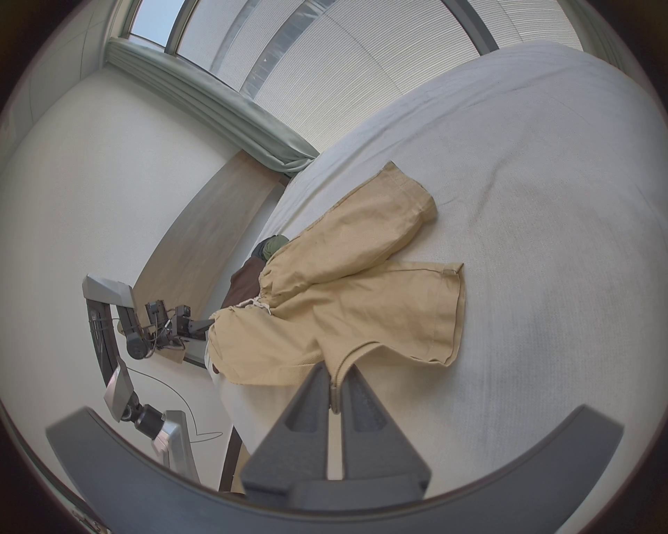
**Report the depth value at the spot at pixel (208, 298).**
Around 85.4 centimeters.

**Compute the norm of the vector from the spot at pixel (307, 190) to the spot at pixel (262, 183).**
Around 64.4 centimeters.

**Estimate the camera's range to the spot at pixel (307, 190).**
Around 79.3 centimeters.

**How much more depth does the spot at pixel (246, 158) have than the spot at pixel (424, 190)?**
Around 92.5 centimeters.

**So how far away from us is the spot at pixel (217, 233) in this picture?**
Around 95.8 centimeters.

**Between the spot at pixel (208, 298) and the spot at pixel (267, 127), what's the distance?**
Around 116.0 centimeters.

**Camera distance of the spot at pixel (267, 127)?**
Around 100.2 centimeters.

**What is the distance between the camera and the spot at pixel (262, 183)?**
Around 121.3 centimeters.

